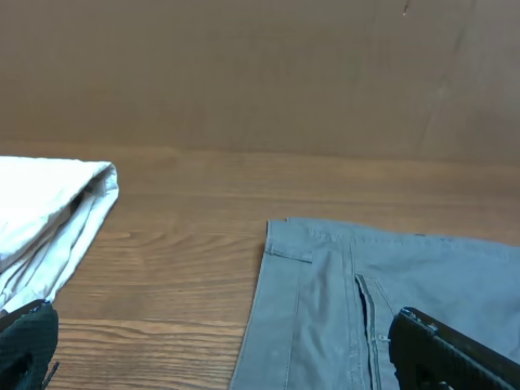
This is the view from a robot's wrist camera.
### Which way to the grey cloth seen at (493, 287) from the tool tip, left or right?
right

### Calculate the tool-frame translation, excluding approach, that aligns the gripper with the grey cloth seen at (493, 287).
right: 26.7 centimetres; down: 16.4 centimetres

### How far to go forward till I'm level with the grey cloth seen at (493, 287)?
20.4 centimetres

